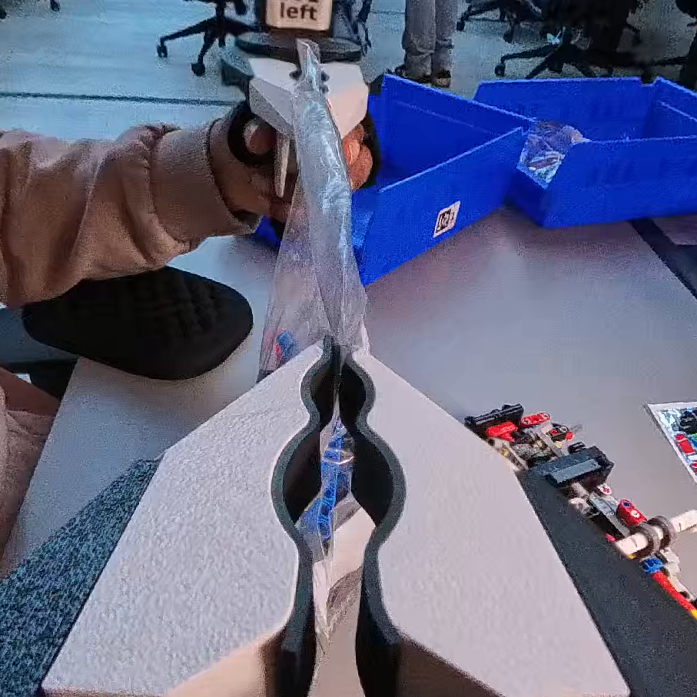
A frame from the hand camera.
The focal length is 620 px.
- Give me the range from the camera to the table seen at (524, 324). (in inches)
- 22.6 inches
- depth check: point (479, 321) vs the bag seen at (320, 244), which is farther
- point (479, 321)
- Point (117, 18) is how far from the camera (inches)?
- 169.5 inches
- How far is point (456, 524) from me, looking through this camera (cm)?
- 8.3 centimeters
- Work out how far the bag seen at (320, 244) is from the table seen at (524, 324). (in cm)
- 45.3 centimeters
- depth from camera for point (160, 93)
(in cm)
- 321.1 centimeters
